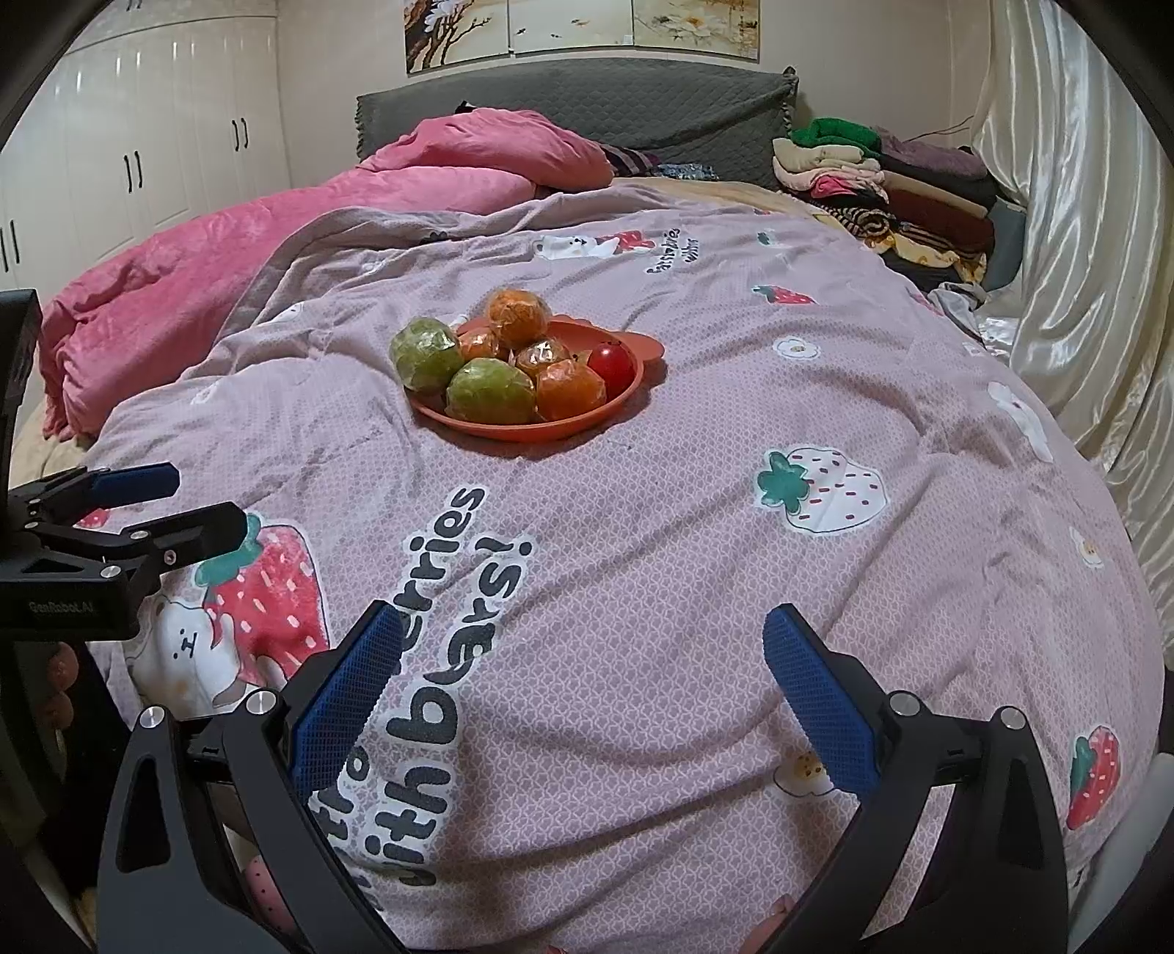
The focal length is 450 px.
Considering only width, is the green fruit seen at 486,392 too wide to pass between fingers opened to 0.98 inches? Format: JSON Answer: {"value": true}
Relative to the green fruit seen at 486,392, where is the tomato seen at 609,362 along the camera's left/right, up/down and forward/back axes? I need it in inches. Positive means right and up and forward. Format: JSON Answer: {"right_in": 2.7, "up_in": 0.9, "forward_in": 0.9}
